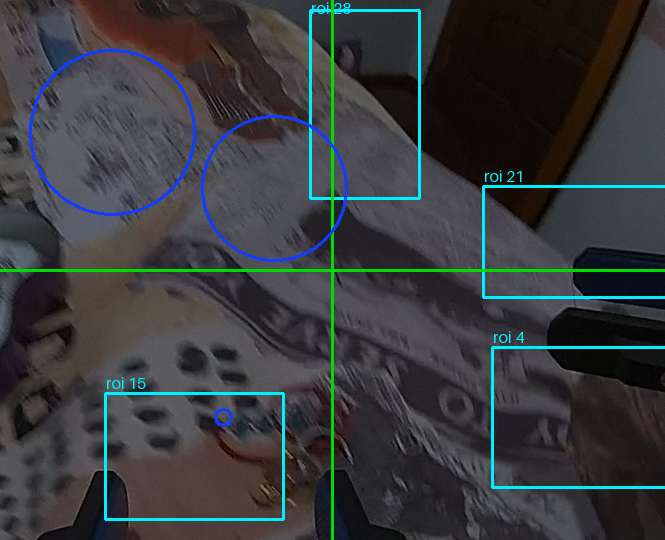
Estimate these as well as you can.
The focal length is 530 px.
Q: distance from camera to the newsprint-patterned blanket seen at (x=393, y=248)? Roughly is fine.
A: 0.31 metres
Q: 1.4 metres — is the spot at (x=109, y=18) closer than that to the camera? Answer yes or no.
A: yes
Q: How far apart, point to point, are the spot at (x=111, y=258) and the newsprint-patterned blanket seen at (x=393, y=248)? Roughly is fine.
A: 0.16 metres
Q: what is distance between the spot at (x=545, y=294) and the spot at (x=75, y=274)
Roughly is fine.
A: 0.28 metres
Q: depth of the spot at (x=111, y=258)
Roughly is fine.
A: 0.25 metres
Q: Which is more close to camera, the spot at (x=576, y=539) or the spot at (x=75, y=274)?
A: the spot at (x=576, y=539)
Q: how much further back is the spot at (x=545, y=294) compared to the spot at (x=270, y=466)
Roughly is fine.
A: 0.16 metres
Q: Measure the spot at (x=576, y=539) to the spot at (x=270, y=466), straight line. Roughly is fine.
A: 0.11 metres
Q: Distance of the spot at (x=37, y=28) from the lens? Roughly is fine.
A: 0.59 metres
